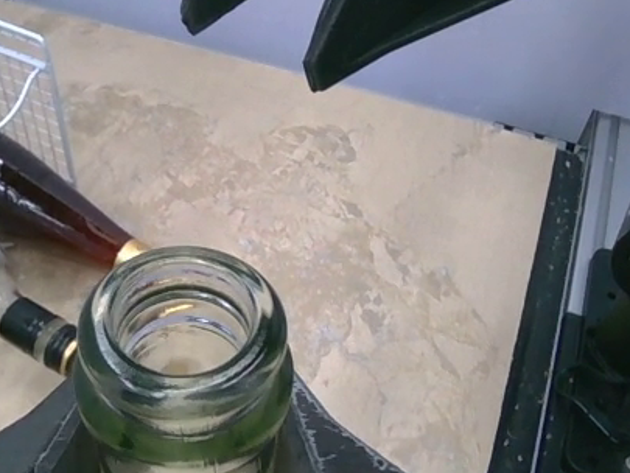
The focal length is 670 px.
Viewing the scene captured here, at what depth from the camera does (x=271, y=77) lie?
69.3cm

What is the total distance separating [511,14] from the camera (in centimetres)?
65.4

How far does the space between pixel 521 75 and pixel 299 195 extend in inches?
10.67

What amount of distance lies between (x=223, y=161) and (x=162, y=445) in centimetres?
50.5

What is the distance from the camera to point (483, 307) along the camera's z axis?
50.2 cm

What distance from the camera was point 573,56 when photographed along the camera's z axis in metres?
0.660

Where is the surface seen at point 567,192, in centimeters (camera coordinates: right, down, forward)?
(21.3, -3.7, 61.0)

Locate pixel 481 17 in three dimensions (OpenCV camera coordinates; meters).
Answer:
(0.153, -0.205, 0.664)

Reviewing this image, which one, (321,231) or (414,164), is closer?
(321,231)

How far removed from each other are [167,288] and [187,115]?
1.786 feet

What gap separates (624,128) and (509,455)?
0.389 m

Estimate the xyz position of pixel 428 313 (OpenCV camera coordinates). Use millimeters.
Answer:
(79, 55, 493)

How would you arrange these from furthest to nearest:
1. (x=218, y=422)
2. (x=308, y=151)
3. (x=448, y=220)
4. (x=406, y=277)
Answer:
(x=308, y=151)
(x=448, y=220)
(x=406, y=277)
(x=218, y=422)

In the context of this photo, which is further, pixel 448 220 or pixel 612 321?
pixel 448 220

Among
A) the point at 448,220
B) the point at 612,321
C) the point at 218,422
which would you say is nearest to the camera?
the point at 218,422

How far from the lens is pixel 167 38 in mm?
783

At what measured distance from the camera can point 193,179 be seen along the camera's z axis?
566 mm

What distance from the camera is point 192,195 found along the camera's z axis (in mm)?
553

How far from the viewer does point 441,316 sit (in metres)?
0.491

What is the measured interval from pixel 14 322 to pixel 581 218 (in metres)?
0.448

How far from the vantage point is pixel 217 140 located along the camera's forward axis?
60.7cm

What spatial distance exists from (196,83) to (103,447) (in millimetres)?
607

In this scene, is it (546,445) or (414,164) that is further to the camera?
(414,164)
